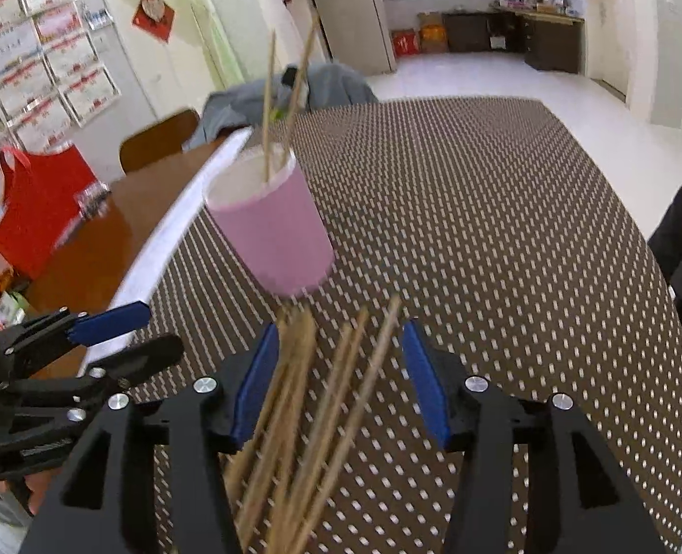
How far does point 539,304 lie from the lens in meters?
0.21

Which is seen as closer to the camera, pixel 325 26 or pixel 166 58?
pixel 166 58

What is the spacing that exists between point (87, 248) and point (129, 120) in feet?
2.94

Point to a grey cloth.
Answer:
[260, 98]

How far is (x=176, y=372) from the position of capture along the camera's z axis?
0.25 meters

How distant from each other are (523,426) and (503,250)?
0.22 m

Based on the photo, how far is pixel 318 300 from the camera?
27.1 cm

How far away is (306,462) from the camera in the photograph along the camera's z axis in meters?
0.19

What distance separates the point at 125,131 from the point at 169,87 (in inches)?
19.40

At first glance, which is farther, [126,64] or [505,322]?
[126,64]

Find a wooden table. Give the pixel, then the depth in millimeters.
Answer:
[107, 236], 485 millimeters

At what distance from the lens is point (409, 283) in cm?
25.7

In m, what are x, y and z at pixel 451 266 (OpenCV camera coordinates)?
(0.097, -0.009, 0.256)

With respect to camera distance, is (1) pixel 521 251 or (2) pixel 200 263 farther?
(2) pixel 200 263

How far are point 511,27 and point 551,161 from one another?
4239 mm

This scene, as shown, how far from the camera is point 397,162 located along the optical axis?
14.58 inches

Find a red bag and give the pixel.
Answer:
(43,202)

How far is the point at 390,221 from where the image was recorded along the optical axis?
1.011 ft

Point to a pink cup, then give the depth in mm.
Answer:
[275,236], 233 mm

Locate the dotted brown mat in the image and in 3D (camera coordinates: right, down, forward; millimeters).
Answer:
(488, 222), at (147, -53, 276)

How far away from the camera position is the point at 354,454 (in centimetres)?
18.7

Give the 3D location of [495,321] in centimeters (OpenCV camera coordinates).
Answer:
(11.9, 3.7, 21.4)
